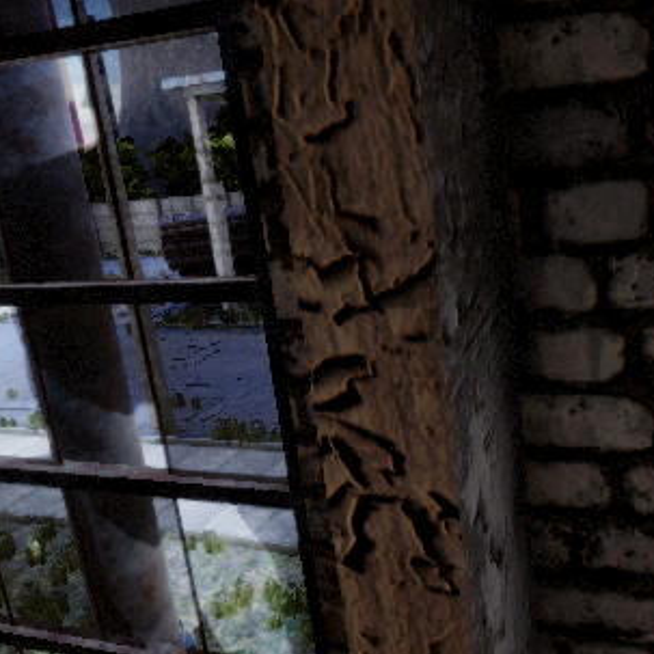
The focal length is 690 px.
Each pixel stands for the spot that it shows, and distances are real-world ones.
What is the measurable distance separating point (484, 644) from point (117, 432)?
3.78 m

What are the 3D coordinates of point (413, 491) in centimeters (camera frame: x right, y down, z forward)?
(25, 45, 188)

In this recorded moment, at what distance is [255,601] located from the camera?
906 cm

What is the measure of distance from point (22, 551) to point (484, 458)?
36.2 feet

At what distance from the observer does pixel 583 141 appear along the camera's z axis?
2.16 metres

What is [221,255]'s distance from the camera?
1000 inches

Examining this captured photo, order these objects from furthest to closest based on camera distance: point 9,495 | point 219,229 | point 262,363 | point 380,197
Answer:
1. point 219,229
2. point 262,363
3. point 9,495
4. point 380,197

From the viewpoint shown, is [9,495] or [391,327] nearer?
[391,327]

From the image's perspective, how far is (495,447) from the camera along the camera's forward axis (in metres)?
2.17

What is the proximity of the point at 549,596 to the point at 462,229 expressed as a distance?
1.66 meters

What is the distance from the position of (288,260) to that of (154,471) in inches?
57.3

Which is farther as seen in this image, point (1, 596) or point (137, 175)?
point (137, 175)

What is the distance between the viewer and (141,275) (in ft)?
49.3

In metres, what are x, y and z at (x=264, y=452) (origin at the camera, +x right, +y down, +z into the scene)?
(-1.10, 2.41, 13.68)

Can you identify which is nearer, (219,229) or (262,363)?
(262,363)

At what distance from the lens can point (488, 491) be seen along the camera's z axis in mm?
2100

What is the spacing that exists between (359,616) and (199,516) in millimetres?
9917

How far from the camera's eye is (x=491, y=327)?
2.13m

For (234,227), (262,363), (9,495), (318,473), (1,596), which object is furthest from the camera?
(234,227)

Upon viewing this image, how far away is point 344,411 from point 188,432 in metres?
13.9

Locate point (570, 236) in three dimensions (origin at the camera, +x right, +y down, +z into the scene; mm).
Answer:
(841, -311, 2263)

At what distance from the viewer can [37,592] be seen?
9.52 m

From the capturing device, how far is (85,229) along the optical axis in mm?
5044
